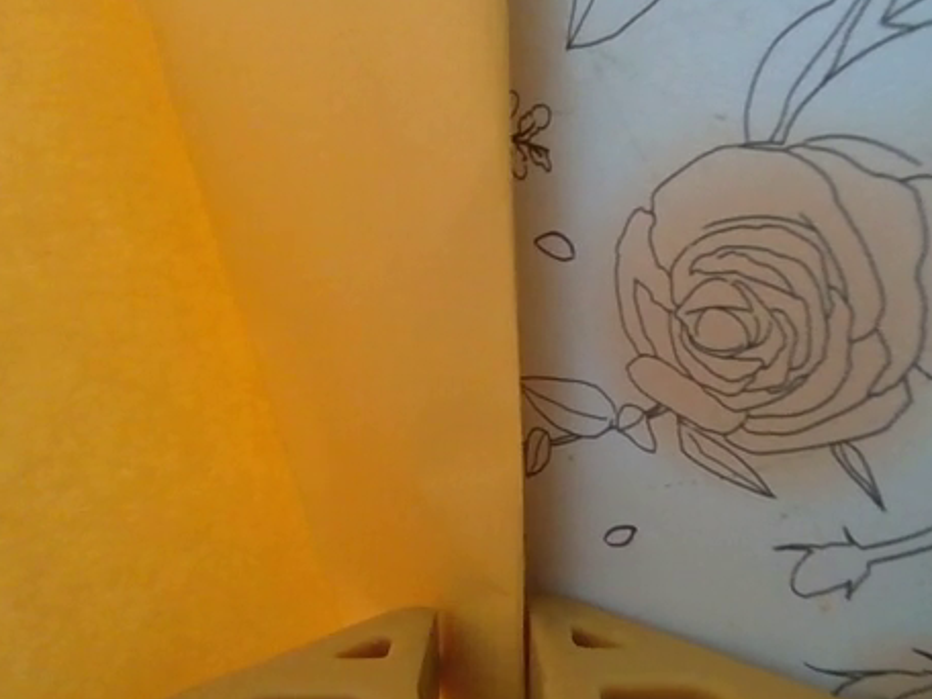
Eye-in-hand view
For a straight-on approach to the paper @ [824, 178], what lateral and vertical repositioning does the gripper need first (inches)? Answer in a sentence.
That's 1.0 in right and 2.2 in up.

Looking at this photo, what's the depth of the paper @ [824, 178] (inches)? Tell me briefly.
Looks like 2.4 in.

